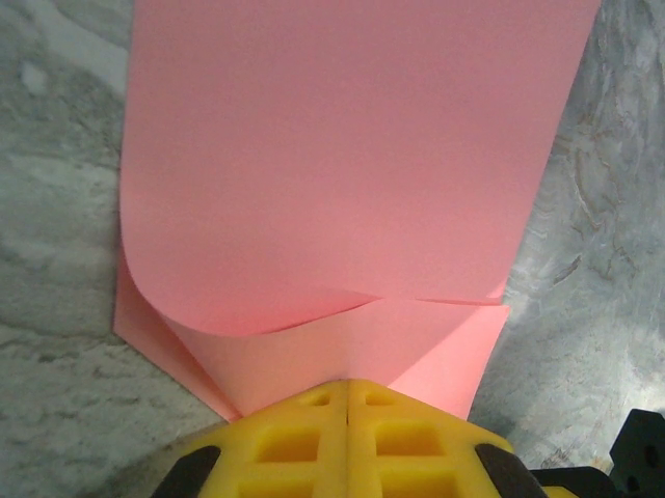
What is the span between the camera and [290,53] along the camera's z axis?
0.07 m

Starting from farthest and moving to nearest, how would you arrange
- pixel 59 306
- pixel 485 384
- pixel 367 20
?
pixel 485 384, pixel 367 20, pixel 59 306

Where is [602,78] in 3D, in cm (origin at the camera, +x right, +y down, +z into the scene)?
(9.2, -6.0, 14.1)

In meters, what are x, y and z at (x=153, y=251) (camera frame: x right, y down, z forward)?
(-0.027, 0.000, 0.059)

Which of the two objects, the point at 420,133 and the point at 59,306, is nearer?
the point at 59,306

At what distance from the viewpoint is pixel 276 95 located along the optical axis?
0.216 ft

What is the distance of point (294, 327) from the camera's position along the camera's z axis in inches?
3.13

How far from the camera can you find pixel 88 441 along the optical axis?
5.9 centimetres

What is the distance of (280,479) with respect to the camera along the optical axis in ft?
0.19

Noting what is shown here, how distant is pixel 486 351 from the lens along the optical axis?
133 millimetres

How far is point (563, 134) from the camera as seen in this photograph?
133 millimetres

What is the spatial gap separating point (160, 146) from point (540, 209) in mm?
122

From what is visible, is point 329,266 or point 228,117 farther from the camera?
point 329,266

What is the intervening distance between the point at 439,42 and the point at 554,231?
92mm

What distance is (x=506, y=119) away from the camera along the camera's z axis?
0.11m

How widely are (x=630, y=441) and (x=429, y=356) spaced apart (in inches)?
3.36

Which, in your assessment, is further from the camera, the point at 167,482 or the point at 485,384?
the point at 485,384

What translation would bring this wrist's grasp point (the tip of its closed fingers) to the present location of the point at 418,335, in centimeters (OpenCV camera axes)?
(2.0, -1.3, 1.3)

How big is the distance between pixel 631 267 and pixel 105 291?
262 millimetres

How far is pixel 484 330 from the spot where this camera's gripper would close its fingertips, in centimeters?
5.8

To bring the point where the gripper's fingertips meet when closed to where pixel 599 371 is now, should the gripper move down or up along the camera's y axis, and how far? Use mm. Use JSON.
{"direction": "down", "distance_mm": 38}

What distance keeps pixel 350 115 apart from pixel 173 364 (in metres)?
0.05

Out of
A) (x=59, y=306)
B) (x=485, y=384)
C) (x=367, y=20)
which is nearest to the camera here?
(x=59, y=306)

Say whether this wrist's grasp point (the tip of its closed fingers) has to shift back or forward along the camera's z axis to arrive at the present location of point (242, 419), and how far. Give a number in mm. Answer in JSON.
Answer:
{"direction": "back", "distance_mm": 21}

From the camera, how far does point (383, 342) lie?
9.8cm

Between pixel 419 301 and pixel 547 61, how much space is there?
0.08 meters

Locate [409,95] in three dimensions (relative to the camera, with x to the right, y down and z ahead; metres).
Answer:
(0.015, -0.032, 0.085)
